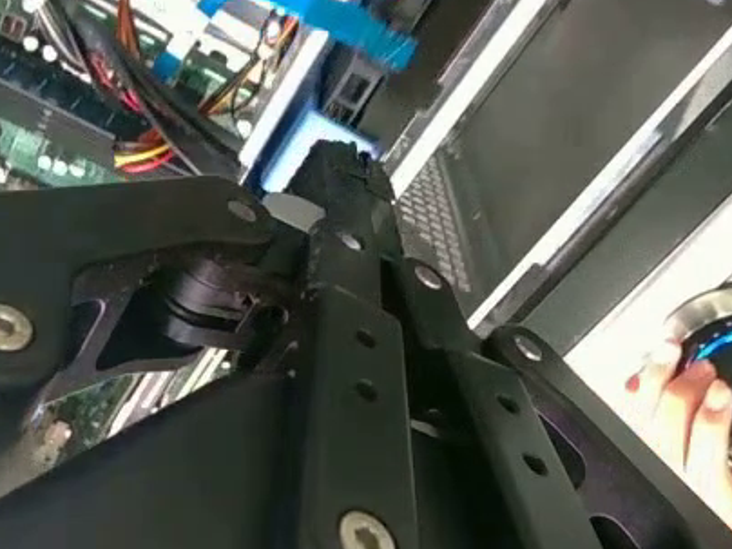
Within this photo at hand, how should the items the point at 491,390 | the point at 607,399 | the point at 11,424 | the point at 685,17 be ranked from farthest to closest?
the point at 607,399
the point at 685,17
the point at 491,390
the point at 11,424

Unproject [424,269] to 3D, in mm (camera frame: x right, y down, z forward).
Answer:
(10, -1, 131)

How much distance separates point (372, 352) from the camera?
0.293ft

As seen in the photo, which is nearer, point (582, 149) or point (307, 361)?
point (307, 361)

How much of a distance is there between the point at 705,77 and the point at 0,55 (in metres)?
0.270

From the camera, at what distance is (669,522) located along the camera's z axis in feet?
0.322

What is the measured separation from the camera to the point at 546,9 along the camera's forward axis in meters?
0.318

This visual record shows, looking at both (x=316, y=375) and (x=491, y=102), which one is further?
(x=491, y=102)

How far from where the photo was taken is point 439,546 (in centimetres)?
7.8

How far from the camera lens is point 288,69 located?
7.47 inches

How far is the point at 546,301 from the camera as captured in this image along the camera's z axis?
0.198 m

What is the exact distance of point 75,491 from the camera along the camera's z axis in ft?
0.200

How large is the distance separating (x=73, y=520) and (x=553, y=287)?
0.516 ft

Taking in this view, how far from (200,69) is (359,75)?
0.534 ft

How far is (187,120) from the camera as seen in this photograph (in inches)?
10.27

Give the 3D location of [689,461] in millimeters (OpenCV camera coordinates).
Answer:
(170, 98, 403)

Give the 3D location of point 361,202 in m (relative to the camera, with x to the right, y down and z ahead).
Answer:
(-0.001, -0.014, 0.142)

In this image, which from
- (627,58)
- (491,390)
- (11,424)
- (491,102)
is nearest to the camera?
(11,424)

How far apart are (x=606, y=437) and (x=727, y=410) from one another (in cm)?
32.1

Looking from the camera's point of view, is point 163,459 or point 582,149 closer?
point 163,459

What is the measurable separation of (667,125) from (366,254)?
95 mm

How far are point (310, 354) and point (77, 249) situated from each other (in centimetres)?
3.1

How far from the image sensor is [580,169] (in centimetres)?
23.2
